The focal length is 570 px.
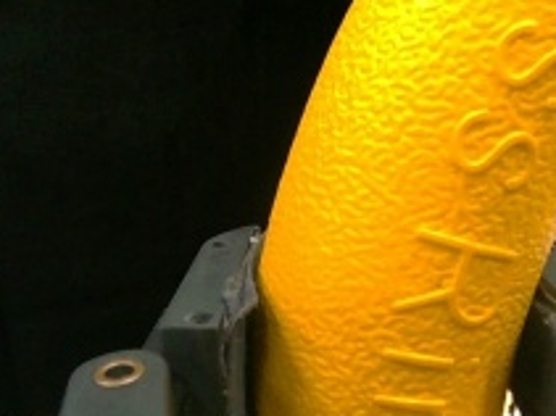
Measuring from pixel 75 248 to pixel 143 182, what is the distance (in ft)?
0.571

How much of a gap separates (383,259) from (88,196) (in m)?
1.071

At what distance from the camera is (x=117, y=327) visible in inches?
46.17

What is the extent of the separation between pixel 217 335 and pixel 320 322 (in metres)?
0.013

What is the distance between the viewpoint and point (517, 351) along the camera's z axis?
82 mm

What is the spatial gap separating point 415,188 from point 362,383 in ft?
0.086

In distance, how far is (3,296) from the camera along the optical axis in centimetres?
104.1

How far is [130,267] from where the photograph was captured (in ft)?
3.792

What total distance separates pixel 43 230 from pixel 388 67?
1.074 metres

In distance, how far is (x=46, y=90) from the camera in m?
0.997

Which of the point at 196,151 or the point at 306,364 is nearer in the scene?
the point at 306,364

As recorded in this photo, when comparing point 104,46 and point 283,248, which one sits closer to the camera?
point 283,248

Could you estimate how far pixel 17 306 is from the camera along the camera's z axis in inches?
41.67

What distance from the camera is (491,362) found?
0.238 feet

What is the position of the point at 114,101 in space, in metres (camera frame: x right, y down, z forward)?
(-0.287, -0.188, 1.058)

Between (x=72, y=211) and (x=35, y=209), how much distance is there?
62mm

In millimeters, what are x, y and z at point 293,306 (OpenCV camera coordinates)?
(2, 13, 76)

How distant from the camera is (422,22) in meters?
0.064

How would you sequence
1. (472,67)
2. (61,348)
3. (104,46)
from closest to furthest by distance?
(472,67), (104,46), (61,348)

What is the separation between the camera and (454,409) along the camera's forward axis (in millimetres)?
72

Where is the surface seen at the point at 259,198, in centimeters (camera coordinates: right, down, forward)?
(-3.8, -1.9, 128.1)

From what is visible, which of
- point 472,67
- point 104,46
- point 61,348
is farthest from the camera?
point 61,348

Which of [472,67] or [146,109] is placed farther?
[146,109]
